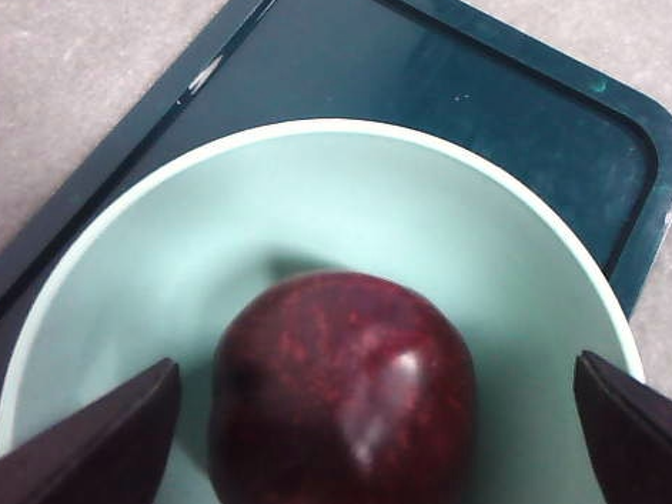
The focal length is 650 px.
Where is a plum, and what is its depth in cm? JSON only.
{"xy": [343, 414], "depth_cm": 12.3}
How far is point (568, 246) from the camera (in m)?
0.142
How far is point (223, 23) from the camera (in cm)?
22.6
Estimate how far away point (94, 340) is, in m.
0.129
